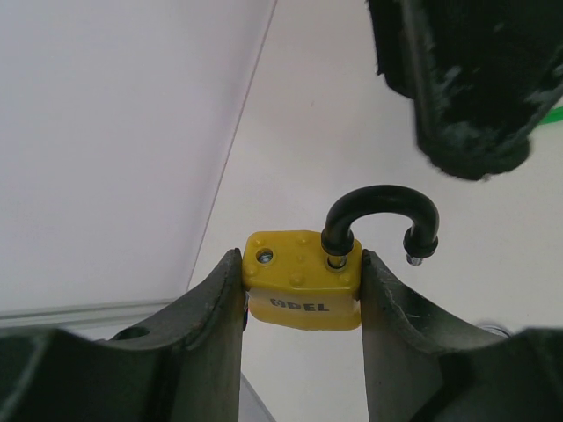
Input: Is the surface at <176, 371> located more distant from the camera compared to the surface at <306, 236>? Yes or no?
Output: no
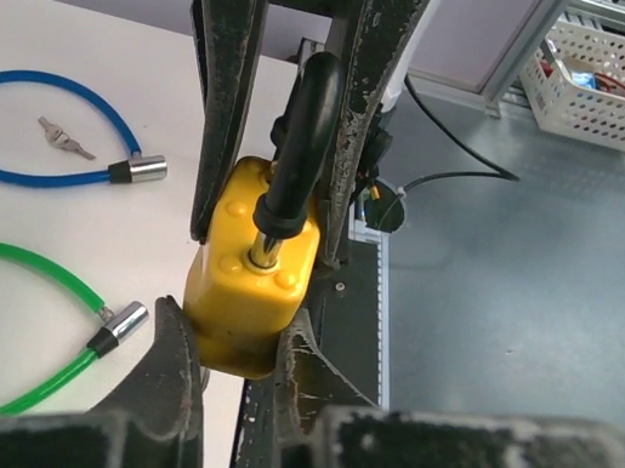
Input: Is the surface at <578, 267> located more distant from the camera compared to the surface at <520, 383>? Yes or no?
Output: yes
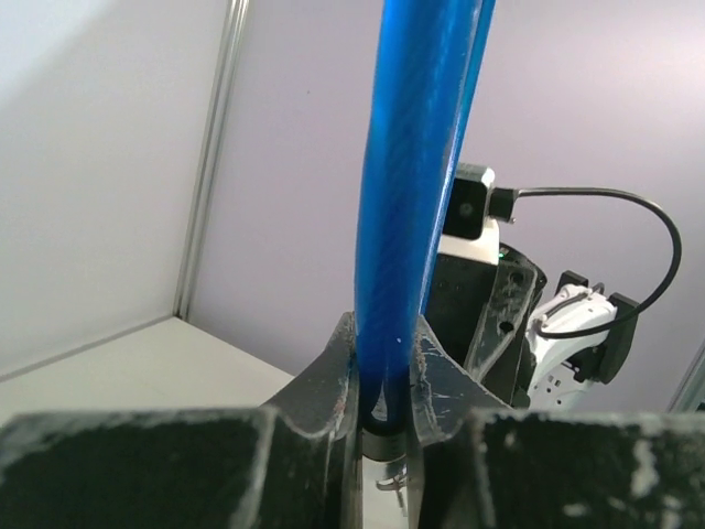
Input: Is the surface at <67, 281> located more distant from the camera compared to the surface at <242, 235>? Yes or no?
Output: no
